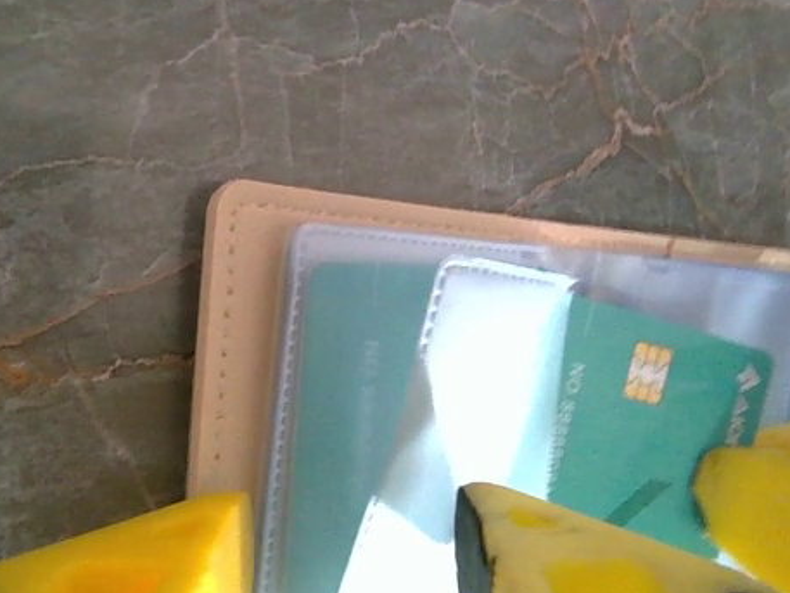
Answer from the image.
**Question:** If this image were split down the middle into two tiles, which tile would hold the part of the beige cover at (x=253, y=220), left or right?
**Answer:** Left

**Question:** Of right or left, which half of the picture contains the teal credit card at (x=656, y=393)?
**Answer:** Right

